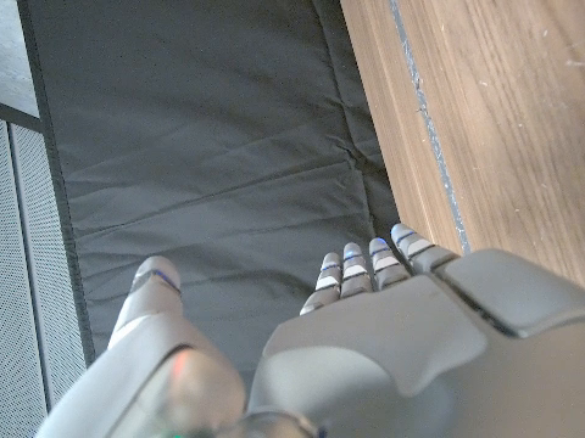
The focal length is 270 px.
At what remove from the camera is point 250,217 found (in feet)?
2.145

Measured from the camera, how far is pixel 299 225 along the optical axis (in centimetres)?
62.3

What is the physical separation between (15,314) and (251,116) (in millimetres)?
1392

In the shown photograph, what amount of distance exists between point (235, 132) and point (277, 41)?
216mm

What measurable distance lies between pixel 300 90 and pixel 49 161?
2.386 feet

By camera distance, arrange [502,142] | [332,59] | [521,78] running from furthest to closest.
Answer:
[332,59] > [502,142] > [521,78]

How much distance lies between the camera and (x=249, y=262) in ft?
2.142

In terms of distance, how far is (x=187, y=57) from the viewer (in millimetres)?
714

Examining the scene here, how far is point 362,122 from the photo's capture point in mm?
593

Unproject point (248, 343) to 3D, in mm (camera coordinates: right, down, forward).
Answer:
(-103, 274, 648)

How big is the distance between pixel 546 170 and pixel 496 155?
0.041m

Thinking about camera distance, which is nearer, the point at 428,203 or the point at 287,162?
the point at 428,203

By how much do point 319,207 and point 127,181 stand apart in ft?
1.685

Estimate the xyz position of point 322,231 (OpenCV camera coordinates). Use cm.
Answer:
(7.0, 2.7, 60.9)

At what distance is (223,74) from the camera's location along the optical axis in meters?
0.685

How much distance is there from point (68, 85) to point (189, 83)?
0.368 metres

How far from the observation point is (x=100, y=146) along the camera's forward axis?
769 millimetres

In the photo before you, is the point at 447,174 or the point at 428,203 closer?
the point at 447,174

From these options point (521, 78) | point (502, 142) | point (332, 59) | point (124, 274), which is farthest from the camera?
point (124, 274)

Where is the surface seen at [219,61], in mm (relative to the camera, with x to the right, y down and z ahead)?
(-175, -355, 689)

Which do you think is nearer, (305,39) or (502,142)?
(502,142)

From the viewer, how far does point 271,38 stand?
657 mm

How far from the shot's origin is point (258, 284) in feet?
2.117
